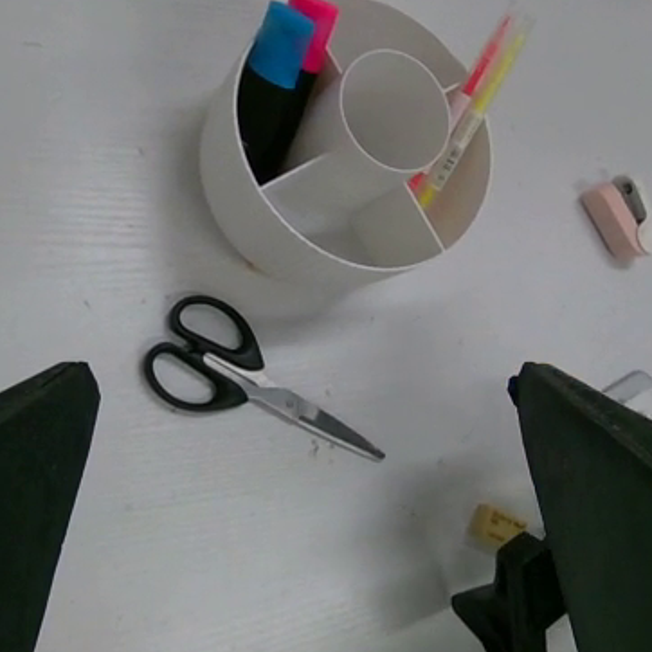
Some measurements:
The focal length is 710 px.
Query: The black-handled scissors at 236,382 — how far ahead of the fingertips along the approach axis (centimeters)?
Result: 13.4
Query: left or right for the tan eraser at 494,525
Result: right
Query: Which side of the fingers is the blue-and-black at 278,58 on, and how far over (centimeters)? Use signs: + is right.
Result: -2.0
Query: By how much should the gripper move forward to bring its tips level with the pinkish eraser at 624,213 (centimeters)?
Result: 29.9
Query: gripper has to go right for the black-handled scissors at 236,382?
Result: No
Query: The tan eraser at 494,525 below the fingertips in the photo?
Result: Yes
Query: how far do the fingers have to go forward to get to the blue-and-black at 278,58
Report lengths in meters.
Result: 0.219
